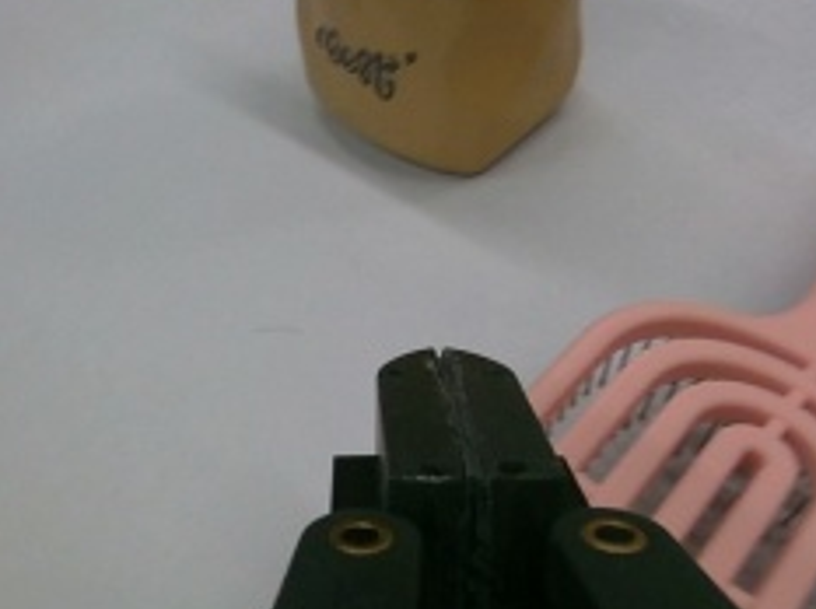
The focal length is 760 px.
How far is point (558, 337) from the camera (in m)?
0.187
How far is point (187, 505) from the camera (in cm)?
17.0
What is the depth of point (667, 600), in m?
0.062
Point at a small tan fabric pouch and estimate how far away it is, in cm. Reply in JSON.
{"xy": [439, 26], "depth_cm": 18.6}
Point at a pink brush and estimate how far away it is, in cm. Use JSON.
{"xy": [737, 425], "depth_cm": 14.1}
